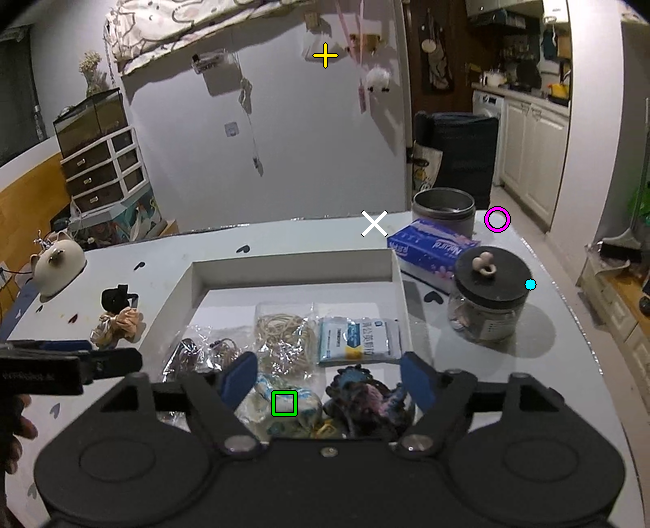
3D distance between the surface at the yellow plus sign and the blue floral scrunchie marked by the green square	1108 millimetres
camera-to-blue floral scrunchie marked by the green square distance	252 millimetres
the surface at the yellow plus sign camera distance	865 millimetres
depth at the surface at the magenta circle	547 millimetres
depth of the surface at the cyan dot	292 millimetres
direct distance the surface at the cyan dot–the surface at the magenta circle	310 millimetres
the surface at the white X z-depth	581 millimetres
